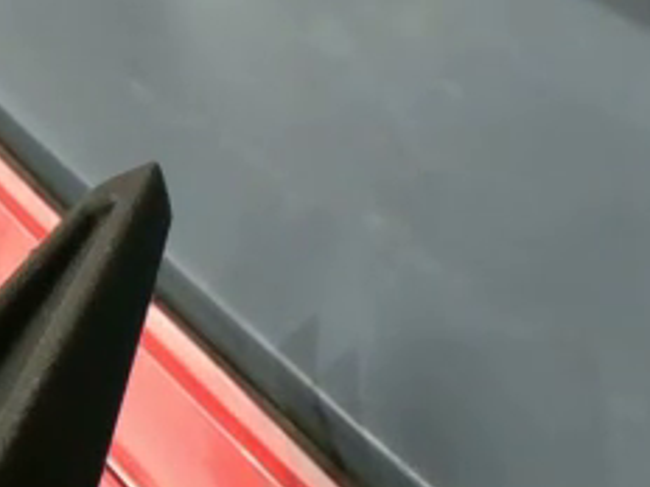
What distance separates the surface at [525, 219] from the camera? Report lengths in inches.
8.2 in
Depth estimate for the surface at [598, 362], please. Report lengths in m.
0.181 m
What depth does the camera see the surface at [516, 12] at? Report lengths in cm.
26.2 cm
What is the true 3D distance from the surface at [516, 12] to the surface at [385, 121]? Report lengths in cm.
6.1 cm
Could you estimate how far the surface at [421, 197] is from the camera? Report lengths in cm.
21.6 cm
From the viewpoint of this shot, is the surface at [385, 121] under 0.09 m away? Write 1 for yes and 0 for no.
0
